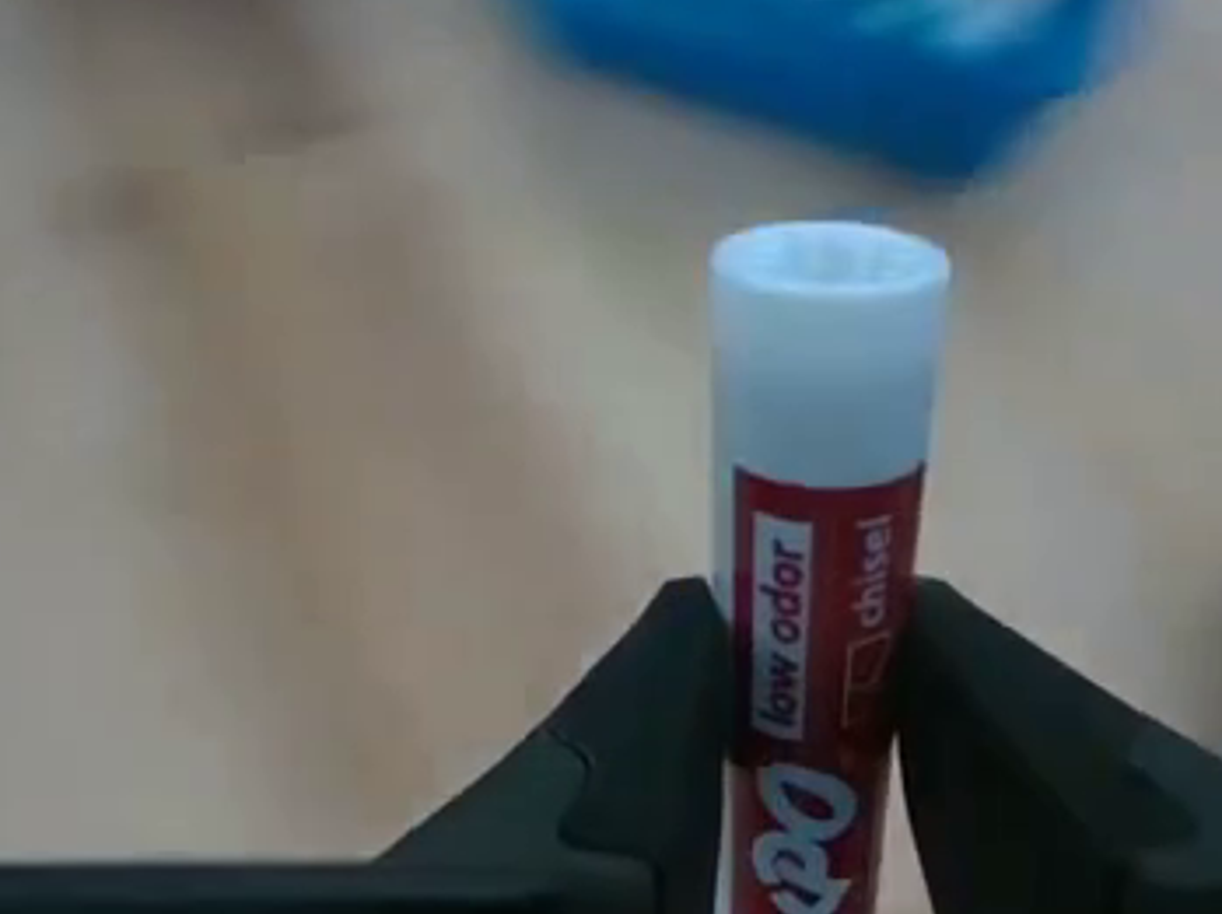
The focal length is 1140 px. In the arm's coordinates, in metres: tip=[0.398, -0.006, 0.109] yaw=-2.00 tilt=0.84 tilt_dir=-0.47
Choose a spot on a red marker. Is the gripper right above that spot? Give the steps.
Red marker: at (807, 733)
Going straight down, the gripper lands at: (807, 615)
Gap right in the picture ≈ -0.002 m
Gap up in the picture ≈ -0.014 m
Picture right, in the arm's axes = (cos(yaw), sin(yaw)) = (cos(-2.00), sin(-2.00)) = (-0.416, -0.909)
Picture up, in the arm's axes = (-sin(yaw), cos(yaw)) = (0.909, -0.416)
Move = gap right * picture right + gap up * picture up = -0.002 * (-0.416, -0.909) + (-0.014) * (0.909, -0.416) = (-0.012, 0.008) m
Goal = tip + move = (0.398, -0.006) + (-0.012, 0.008) = (0.386, 0.002) m
Distance to move = sqrt((-0.012)^2 + 0.008^2) = 0.014 m
Lined up (within 0.02 m)? 0.014 < 0.02, so yes
